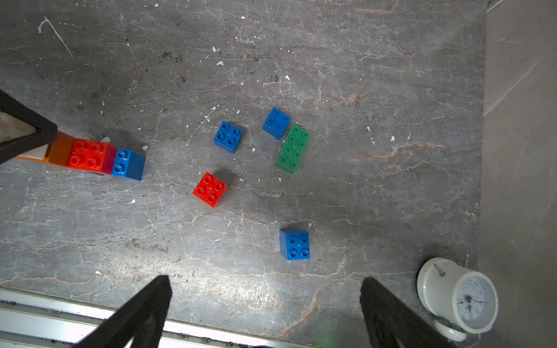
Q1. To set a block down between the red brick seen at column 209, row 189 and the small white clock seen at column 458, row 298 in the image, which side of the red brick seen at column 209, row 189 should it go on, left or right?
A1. right

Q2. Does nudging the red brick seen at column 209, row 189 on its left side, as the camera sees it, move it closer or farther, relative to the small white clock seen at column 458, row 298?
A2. closer

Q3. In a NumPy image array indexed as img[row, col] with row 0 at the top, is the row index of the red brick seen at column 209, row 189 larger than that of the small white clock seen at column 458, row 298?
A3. no

